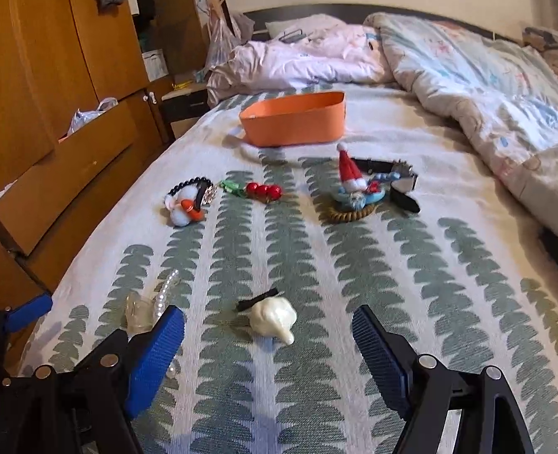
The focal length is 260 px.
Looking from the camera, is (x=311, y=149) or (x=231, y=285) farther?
(x=311, y=149)

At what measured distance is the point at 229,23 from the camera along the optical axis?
1067mm

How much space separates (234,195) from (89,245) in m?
0.251

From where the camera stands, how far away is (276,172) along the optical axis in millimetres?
395

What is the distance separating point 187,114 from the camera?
1452 millimetres

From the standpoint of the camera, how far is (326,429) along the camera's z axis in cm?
13.0

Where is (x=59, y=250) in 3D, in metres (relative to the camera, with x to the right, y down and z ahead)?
(-0.815, 0.075, 0.703)

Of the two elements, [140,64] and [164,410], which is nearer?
[164,410]

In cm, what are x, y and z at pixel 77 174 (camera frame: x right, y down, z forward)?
(-75.6, -21.2, 74.1)

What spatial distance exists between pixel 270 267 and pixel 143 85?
5.177 ft

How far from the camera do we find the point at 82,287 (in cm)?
25.4

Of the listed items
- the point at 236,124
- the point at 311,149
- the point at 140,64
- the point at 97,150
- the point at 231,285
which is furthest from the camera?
the point at 140,64

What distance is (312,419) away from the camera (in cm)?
13.7

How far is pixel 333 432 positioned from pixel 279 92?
91.2 centimetres

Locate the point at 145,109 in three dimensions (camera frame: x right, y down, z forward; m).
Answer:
(-0.825, -0.756, 1.351)

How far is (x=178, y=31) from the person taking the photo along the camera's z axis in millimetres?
1295

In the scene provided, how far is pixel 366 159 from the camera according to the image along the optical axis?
332mm

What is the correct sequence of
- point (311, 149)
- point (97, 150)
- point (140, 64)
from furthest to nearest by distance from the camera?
1. point (140, 64)
2. point (97, 150)
3. point (311, 149)

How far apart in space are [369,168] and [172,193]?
0.948 feet

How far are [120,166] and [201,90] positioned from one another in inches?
26.25

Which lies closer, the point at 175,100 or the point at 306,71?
the point at 306,71

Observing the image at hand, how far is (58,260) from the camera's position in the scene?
2.289 feet

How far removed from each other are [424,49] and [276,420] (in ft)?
3.887
